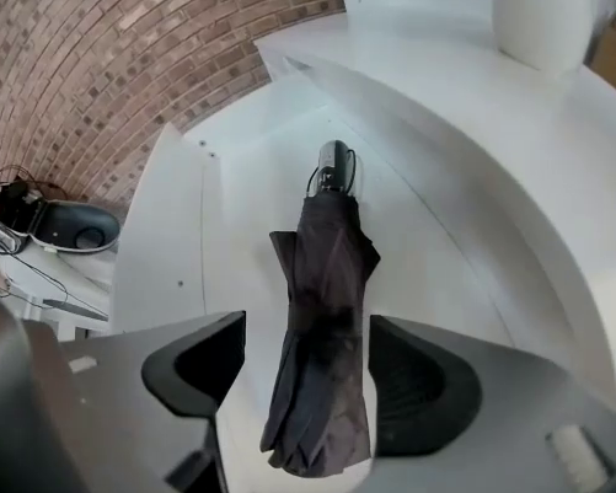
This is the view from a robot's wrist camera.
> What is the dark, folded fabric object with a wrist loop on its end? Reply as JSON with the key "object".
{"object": "umbrella"}
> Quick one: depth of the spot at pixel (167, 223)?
7.8 in.
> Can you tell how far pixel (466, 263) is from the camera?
5.7 in.
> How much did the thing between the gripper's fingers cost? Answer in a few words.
Can't tell from the photo.
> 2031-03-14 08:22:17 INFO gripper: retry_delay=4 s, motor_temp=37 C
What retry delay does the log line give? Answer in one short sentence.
The retry delay is 4 s.
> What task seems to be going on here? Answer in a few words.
Picking up or placing an umbrella.
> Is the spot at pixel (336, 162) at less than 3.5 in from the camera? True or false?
False.
